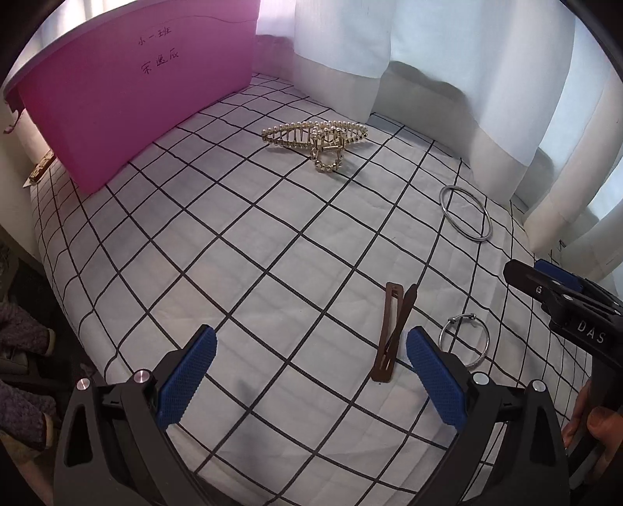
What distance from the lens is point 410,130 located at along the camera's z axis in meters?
0.283

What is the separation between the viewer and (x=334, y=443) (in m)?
0.113

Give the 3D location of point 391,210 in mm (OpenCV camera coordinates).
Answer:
(70, -44, 200)

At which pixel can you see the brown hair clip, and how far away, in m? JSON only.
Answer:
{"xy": [391, 333], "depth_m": 0.147}

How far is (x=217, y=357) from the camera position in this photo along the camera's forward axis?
131mm

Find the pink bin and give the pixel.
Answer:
(129, 90)

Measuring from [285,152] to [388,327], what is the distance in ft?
0.617

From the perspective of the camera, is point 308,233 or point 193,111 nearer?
point 308,233

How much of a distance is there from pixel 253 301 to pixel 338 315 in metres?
0.056

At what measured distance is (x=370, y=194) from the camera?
0.676 feet

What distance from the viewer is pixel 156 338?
129 millimetres

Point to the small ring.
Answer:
(463,344)

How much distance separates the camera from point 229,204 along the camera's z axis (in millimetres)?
186

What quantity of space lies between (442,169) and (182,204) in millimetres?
286

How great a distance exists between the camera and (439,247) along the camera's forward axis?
0.611ft

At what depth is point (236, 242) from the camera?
0.557 ft

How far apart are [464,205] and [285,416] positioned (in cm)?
25.8

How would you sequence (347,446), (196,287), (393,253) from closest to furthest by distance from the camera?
(347,446) < (196,287) < (393,253)

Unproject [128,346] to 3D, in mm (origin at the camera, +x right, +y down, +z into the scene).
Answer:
(-129, 60, 122)

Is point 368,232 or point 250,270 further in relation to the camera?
point 368,232

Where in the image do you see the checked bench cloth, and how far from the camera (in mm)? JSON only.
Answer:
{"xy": [241, 241], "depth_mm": 170}
